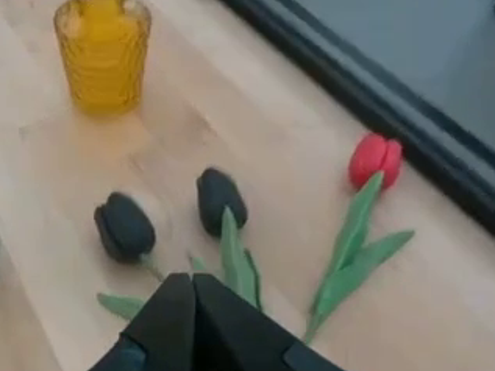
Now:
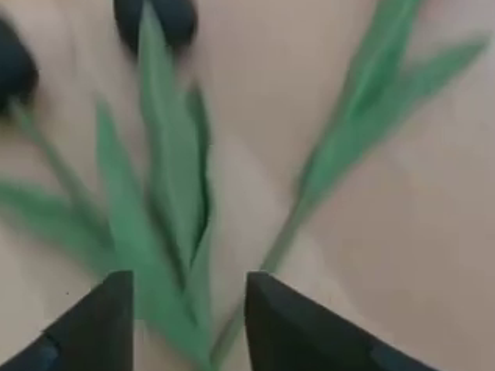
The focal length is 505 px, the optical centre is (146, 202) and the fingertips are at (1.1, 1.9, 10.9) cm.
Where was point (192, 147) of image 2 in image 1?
[252, 284]
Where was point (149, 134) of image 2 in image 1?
[225, 276]
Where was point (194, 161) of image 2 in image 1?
[253, 293]
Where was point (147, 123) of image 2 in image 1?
[226, 269]
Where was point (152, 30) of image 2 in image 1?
[227, 217]
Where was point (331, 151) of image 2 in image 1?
[329, 292]
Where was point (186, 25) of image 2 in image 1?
[242, 215]
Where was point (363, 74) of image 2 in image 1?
[343, 247]
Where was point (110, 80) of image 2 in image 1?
[195, 245]
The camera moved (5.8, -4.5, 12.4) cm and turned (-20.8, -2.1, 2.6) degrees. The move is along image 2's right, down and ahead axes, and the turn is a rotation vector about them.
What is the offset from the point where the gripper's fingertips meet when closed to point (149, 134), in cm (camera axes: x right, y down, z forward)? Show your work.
Same point in image 1: (225, 276)
Lens distortion: small
With the camera's turn undone = (225, 276) rotated by (20.8, 2.1, -2.6) degrees = (245, 86)
Shift in x = 245 - 149 = 96 px
Pixels from centre = 245 - 146 = 99 px
Depth = (focal length * move right - pixels from centre * move ahead) / shift = (505 * 5.8 - 99 * 12.4) / 96 = (2929 - 1227.6) / 96 = 1701.4 / 96 = 17.7 cm
Right of the camera = (x - centre x) * depth / focal length = (149 - 146) * 17.7 / 505 = 0.1 cm
Down from the camera = (y - centre y) * depth / focal length = (134 - 202) * 17.7 / 505 = -2.4 cm
Offset = (right, down, depth) - fingertips = (0.1, -2.4, 17.7) - (1.1, 1.9, 10.9) = (-1.0, -4.3, 6.8) cm
Is that point where the fingertips would close? no
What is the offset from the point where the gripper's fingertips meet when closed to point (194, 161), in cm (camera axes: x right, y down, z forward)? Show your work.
Same point in image 1: (253, 293)
Lens distortion: small
With the camera's turn undone = (253, 293) rotated by (20.8, 2.1, -2.6) degrees = (273, 102)
Shift in x = 273 - 194 = 79 px
Pixels from centre = 273 - 146 = 127 px
Depth = (focal length * move right - pixels from centre * move ahead) / shift = (505 * 5.8 - 127 * 12.4) / 79 = (2929 - 1574.8) / 79 = 1354.2 / 79 = 17.1 cm
Right of the camera = (x - centre x) * depth / focal length = (194 - 146) * 17.1 / 505 = 1.6 cm
Down from the camera = (y - centre y) * depth / focal length = (161 - 202) * 17.1 / 505 = -1.4 cm
Offset = (right, down, depth) - fingertips = (1.6, -1.4, 17.1) - (1.1, 1.9, 10.9) = (0.5, -3.3, 6.2) cm
Is that point where the fingertips would close? no
